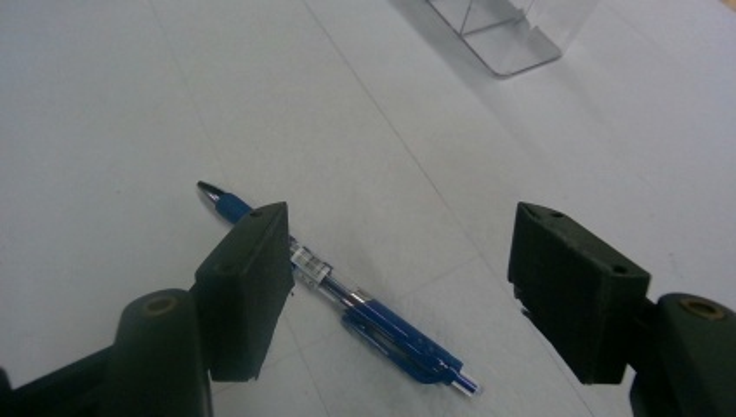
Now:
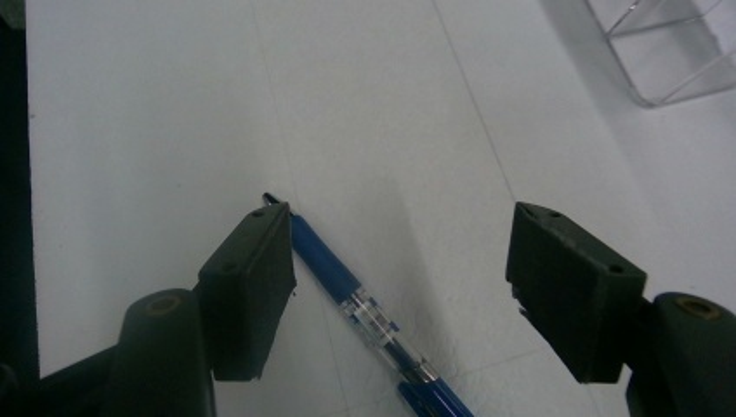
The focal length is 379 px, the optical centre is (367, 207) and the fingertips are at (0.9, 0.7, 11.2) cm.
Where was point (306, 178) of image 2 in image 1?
[235, 167]
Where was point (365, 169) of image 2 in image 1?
[286, 153]
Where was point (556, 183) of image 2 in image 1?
[445, 141]
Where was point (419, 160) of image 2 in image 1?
[330, 141]
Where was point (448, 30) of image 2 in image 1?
[338, 46]
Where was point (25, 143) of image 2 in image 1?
out of view
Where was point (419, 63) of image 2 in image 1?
[318, 72]
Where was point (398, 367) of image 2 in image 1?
[337, 298]
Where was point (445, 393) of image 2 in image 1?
[381, 309]
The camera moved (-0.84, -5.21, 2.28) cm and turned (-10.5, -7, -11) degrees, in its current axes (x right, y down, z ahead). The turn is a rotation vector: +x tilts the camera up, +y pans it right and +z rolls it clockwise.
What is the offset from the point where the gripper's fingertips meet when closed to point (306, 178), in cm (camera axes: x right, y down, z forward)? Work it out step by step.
Match in image 1: (235, 167)
Lens distortion: small
With the camera's turn undone = (235, 167) rotated by (10.5, 7, 11) degrees = (297, 77)
Parallax in y = 77 − 178 = -101 px
Pixels from centre = 77 − 207 = -130 px
Depth = (focal length × move down − pixels from centre × move ahead) ÷ parallax = (379 × (-5.21) − (-130) × 2.28) ÷ (-101) = (-1974.59 − (-296.4)) ÷ (-101) = -1678.19 ÷ (-101) = 16.6 cm
Right of the camera = (x − centre x) × depth ÷ focal length = (306 − 367) × 16.6 ÷ 379 = -2.7 cm
Down from the camera = (y − centre y) × depth ÷ focal length = (178 − 207) × 16.6 ÷ 379 = -1.3 cm
From the fingertips = (right, down, depth) − fingertips = (-2.7, -1.3, 16.6) − (0.9, 0.7, 11.2) = (-3.6, -2.0, 5.4) cm
Between the fingers? no
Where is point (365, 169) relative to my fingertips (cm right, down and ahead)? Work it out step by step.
Match in image 1: (286, 153)
Lens distortion: small
With the camera's turn undone = (286, 153) rotated by (10.5, 7, 11) degrees = (349, 71)
Parallax in y = 71 − 169 = -98 px
Pixels from centre = 71 − 207 = -136 px
Depth = (focal length × move down − pixels from centre × move ahead) ÷ parallax = (379 × (-5.21) − (-136) × 2.28) ÷ (-98) = (-1974.59 − (-310.08)) ÷ (-98) = -1664.51 ÷ (-98) = 17.0 cm
Right of the camera = (x − centre x) × depth ÷ focal length = (365 − 367) × 17.0 ÷ 379 = -0.1 cm
Down from the camera = (y − centre y) × depth ÷ focal length = (169 − 207) × 17.0 ÷ 379 = -1.7 cm
From the fingertips = (right, down, depth) − fingertips = (-0.1, -1.7, 17.0) − (0.9, 0.7, 11.2) = (-1.0, -2.4, 5.8) cm
Between the fingers? no
